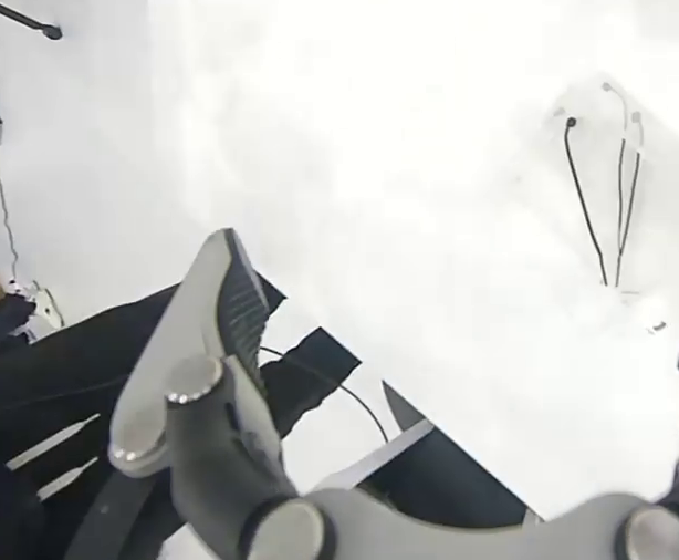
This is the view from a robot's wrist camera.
- is the point at column 258, row 180 closer than 30 centimeters to the camera
- nope
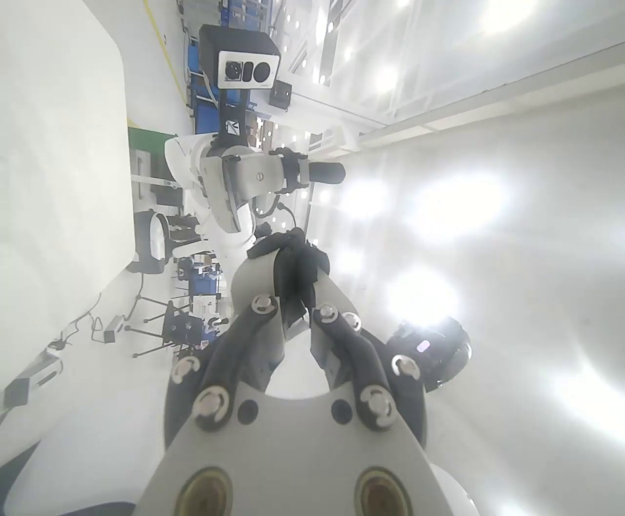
- is the point at column 86, row 83 closer than 20 centimeters to the camera
- nope
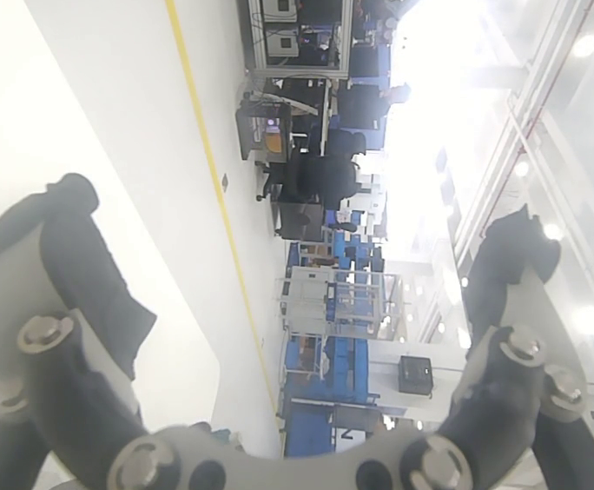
- is the point at column 96, row 418 closer than 20 centimeters to the camera
- yep
